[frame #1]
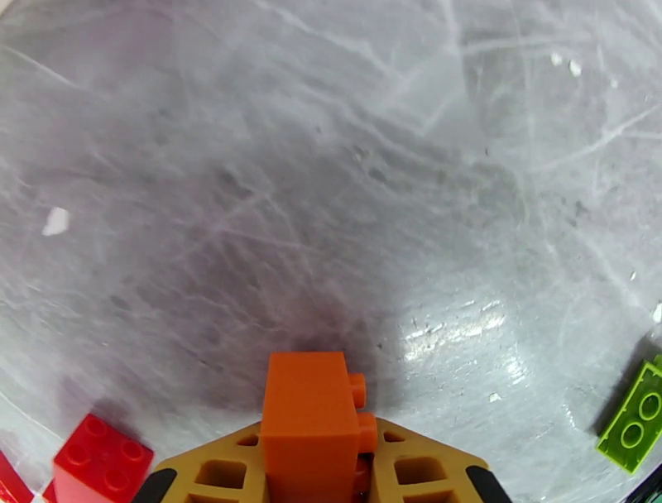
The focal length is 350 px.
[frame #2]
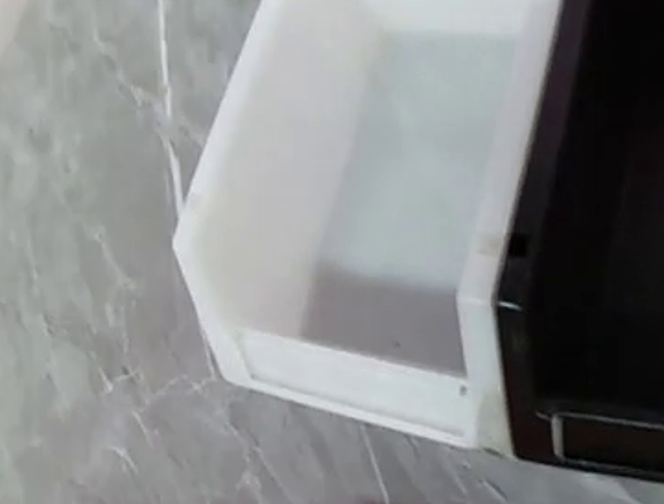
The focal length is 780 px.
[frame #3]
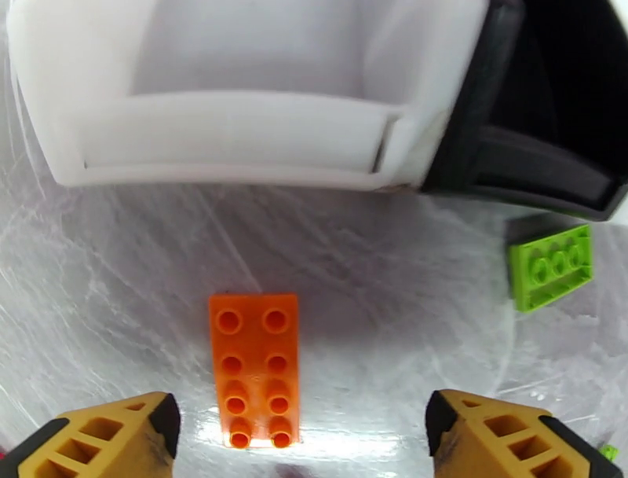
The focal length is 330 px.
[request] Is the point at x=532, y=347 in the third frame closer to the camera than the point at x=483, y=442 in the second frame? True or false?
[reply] True
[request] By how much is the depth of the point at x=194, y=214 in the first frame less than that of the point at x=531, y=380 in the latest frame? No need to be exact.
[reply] 53 millimetres
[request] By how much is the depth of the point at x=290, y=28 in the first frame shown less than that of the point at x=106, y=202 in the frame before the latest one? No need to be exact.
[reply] 349 millimetres
